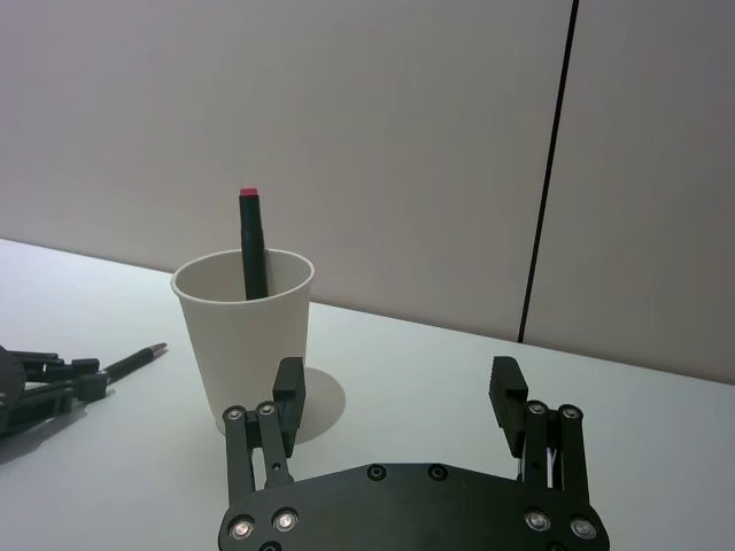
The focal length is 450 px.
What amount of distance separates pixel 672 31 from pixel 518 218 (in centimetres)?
16.6

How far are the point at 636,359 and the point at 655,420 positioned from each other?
0.265 ft

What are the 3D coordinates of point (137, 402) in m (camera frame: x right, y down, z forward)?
(-0.176, 0.096, 0.340)

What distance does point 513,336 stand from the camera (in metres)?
0.44

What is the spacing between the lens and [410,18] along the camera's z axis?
362mm

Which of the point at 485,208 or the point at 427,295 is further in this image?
the point at 427,295

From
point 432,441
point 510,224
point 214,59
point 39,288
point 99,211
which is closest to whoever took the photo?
point 432,441

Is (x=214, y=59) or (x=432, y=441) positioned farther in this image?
(x=214, y=59)

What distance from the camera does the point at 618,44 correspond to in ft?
1.05

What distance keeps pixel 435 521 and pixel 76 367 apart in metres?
0.34

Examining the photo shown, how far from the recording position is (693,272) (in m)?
0.36

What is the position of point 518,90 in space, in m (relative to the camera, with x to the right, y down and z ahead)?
(0.117, -0.146, 0.354)

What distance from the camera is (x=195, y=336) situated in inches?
10.64

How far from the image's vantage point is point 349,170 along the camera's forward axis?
0.43 m

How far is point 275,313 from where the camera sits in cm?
26.2

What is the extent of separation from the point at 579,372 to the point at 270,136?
36.2 centimetres

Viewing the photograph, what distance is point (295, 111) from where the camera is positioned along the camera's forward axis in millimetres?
428

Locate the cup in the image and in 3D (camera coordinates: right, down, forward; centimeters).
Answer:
[254,346], at (-6.8, 4.2, 26.6)
